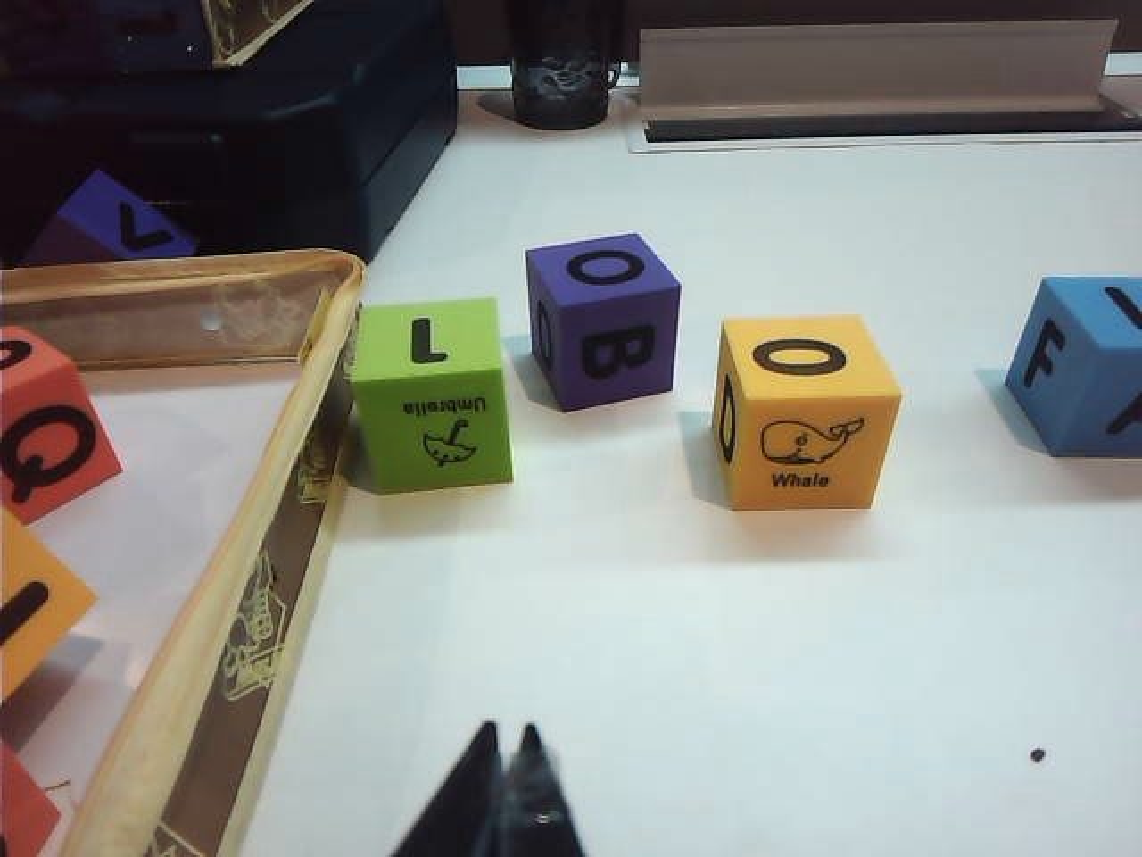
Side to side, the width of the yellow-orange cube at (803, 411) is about 6.8 centimeters.
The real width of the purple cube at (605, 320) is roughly 6.5 centimeters.
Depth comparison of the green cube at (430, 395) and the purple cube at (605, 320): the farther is the purple cube.
